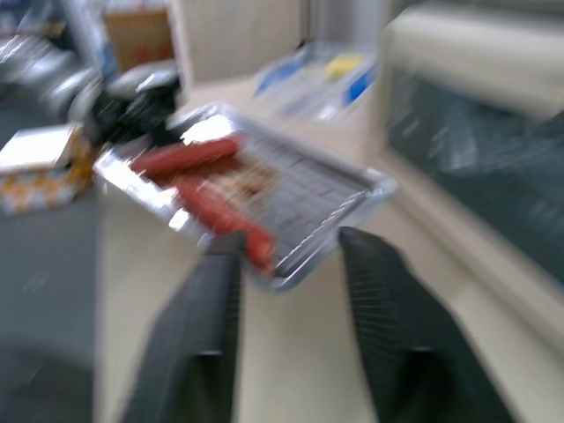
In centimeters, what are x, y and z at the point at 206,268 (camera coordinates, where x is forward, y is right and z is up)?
(7.6, -1.6, -1.3)

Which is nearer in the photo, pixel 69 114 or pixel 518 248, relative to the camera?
pixel 518 248

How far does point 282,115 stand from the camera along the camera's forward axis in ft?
1.920

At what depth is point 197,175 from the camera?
0.273m

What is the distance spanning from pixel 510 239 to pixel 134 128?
331 millimetres

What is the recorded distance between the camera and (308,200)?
253 mm

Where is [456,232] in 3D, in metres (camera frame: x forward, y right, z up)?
(0.263, 0.136, -0.016)

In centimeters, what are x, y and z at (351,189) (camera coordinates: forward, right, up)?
(26.3, 5.6, 1.6)

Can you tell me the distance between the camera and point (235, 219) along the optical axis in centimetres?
21.7

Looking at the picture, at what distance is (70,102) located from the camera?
33.8cm

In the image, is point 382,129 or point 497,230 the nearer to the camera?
point 497,230

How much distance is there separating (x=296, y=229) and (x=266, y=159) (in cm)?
9.6

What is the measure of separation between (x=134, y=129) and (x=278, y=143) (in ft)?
0.469

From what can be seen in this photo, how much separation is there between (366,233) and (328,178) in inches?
7.25

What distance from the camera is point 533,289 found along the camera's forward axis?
215mm

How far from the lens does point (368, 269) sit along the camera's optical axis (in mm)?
75

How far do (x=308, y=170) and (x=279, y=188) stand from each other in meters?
0.033

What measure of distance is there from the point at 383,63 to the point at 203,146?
176mm

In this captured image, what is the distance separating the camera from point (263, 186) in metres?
0.270

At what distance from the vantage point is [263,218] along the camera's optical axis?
24.0 cm
